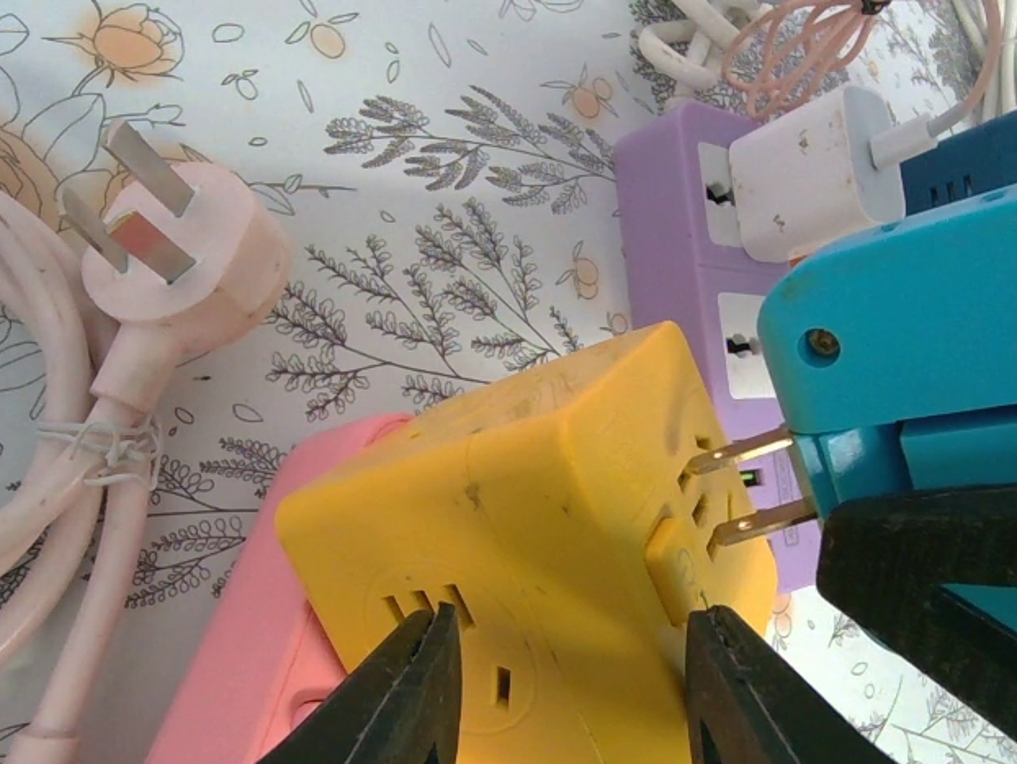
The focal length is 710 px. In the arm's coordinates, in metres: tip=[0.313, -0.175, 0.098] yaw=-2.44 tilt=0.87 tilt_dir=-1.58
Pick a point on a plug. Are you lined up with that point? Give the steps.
Plug: at (185, 260)
Going straight down, the gripper lands at: (569, 646)
Offset right in the picture ≈ -0.043 m
Offset up in the picture ≈ 0.065 m
Picture right, in the arm's axes = (cos(yaw), sin(yaw)) = (cos(-2.44), sin(-2.44)) = (-0.764, -0.645)
Picture up, in the arm's axes = (-sin(yaw), cos(yaw)) = (0.645, -0.764)
Move = offset right * picture right + offset up * picture up = -0.043 * (-0.764, -0.645) + 0.065 * (0.645, -0.764) = (0.075, -0.022) m
New position = tip + move = (0.313, -0.175) + (0.075, -0.022) = (0.388, -0.197) m
Length of the move = sqrt(0.075^2 + (-0.022)^2) = 0.078 m
Lined up (within 0.02 m)? 0.078 >= 0.02, so no
